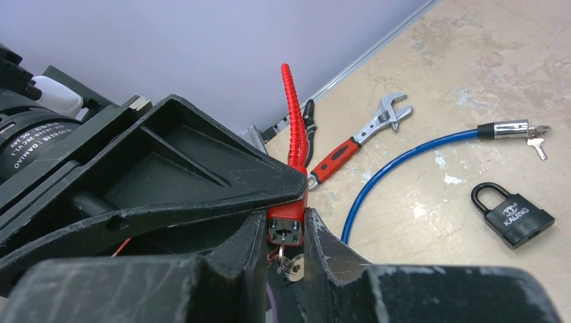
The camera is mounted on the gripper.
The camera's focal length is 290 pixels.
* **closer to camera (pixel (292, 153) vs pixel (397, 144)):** pixel (292, 153)
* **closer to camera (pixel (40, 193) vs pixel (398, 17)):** pixel (40, 193)
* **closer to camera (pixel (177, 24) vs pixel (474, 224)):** pixel (474, 224)
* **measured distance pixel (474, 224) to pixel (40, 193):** 46.5 centimetres
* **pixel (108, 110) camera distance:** 14.0 centimetres
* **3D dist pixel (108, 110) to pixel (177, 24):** 45.7 centimetres
